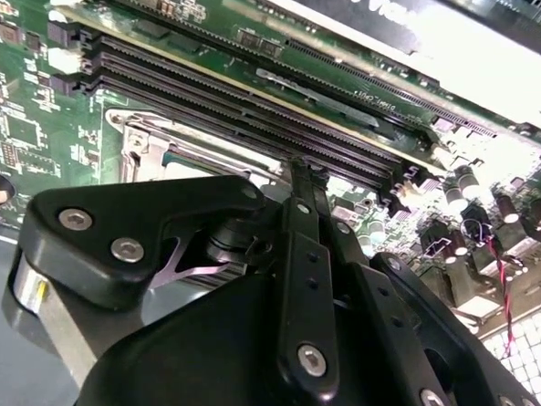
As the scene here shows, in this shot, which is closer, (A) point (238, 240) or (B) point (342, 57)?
(B) point (342, 57)

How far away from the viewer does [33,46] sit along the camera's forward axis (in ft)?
0.483

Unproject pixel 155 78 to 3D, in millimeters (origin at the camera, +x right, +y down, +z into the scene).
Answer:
(-47, -51, 148)

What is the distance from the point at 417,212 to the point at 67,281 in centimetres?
16.1

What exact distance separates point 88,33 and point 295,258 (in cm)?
11.0

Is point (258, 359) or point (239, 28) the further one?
point (239, 28)

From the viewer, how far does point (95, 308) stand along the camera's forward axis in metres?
0.070

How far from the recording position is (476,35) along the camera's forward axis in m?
0.062

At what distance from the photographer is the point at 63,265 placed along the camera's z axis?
0.223 ft

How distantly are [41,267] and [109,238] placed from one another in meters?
0.014

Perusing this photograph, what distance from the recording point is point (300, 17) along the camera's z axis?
0.215 feet

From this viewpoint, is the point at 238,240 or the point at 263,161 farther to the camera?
the point at 263,161

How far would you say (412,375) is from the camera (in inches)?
2.64

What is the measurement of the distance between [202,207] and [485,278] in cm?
16.3

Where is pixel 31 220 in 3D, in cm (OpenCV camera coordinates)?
(-4.6, 0.3, 6.9)

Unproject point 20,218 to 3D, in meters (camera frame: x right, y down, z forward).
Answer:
(-0.157, 0.010, 0.227)

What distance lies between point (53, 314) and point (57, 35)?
0.331 feet

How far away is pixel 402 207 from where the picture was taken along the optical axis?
6.32 inches

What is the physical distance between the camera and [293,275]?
0.080 metres

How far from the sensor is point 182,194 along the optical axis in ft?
0.316

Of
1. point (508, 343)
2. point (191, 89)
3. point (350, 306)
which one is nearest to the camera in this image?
point (350, 306)

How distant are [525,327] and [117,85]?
0.711ft

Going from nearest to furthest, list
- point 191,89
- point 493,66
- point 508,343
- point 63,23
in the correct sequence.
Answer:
point 493,66, point 63,23, point 191,89, point 508,343
